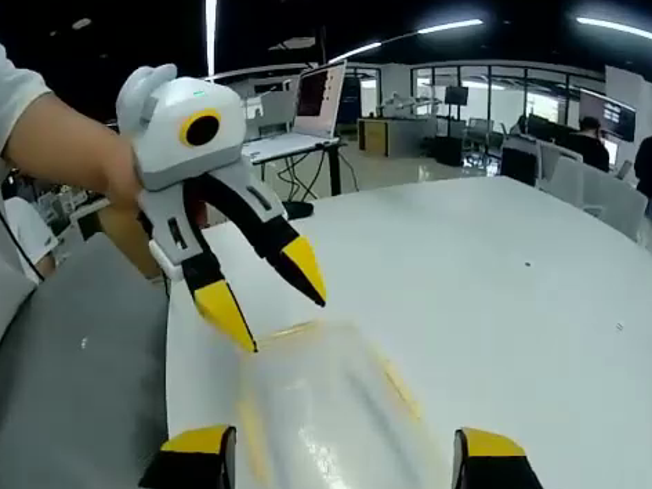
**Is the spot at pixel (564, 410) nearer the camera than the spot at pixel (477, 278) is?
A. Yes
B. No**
A.

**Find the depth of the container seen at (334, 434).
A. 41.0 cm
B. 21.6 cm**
B.

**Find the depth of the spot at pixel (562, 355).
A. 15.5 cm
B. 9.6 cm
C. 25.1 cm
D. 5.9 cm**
C.

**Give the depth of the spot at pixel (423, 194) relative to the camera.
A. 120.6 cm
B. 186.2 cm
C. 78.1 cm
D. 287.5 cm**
C.

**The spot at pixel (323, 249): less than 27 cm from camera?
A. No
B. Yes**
A.

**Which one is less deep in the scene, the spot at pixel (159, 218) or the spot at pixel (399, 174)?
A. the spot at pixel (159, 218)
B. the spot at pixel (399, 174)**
A.

